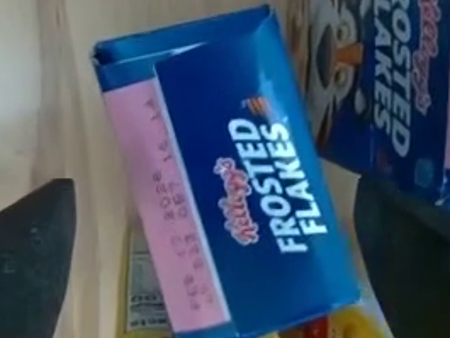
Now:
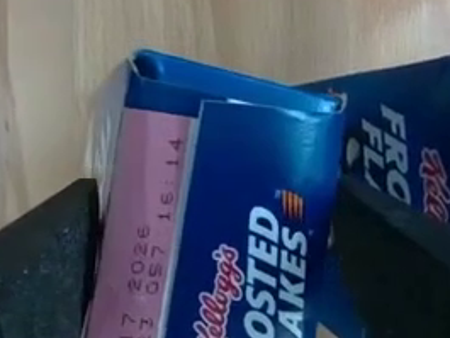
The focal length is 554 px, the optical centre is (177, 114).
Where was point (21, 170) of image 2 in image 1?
[72, 61]
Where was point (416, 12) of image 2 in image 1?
out of view
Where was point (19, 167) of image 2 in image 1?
[70, 60]
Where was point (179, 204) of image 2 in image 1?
moved
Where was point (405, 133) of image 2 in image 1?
out of view
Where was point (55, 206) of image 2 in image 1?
on the gripper
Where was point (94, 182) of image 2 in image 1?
on the gripper
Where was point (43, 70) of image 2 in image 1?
out of view
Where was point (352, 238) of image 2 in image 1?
on the gripper
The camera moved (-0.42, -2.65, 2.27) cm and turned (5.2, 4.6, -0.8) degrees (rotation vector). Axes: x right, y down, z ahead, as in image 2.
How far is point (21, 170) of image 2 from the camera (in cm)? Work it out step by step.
Same point in image 1: (72, 61)
Lens distortion: small
With the camera's turn undone = (72, 61) rotated by (-5.2, -4.6, 0.8) degrees = (26, 109)
Shift in y = 109 − 170 = -61 px
Pixels from centre = 109 − 114 = -5 px
Depth = (focal length × move down − pixels from centre × move ahead) ÷ shift = (554 × (-2.65) − (-5) × 2.27) ÷ (-61) = (-1468.1 − (-11.35)) ÷ (-61) = -1456.75 ÷ (-61) = 23.9 cm
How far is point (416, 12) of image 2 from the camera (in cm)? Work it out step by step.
Same point in image 1: out of view, so can't triangulate
Estimated depth ≈ 23.4 cm
